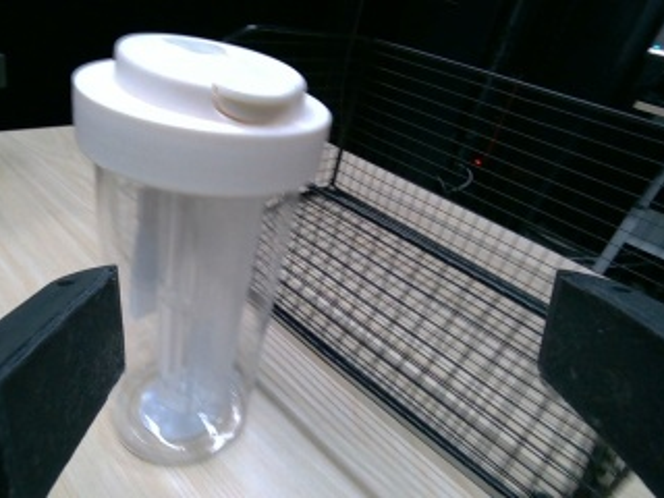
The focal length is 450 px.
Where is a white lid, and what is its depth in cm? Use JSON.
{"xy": [200, 119], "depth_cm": 12.4}
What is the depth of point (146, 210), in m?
0.14
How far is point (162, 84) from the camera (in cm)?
12.3
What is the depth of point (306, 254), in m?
0.39
